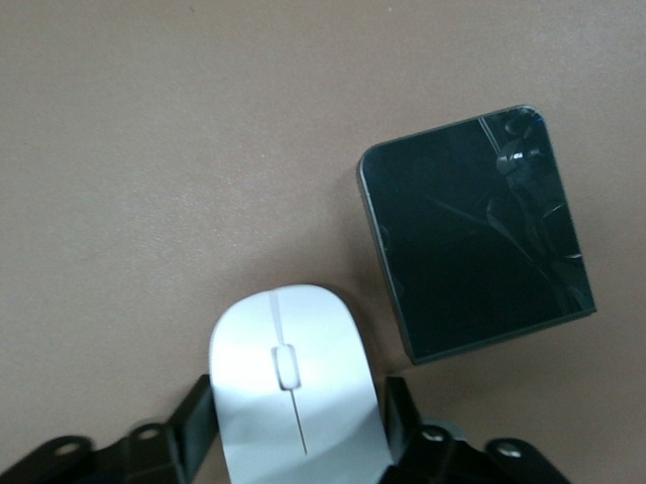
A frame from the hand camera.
(1) How much is the width of the black phone? I need it in centimetres.
Solution: About 7.2 cm
(2) Estimate depth: the white mouse. I need it in centimetres.
Solution: About 13.7 cm
(3) What's the distance from my viewpoint to the black phone? I need it in centimetres.
Solution: About 14.2 cm
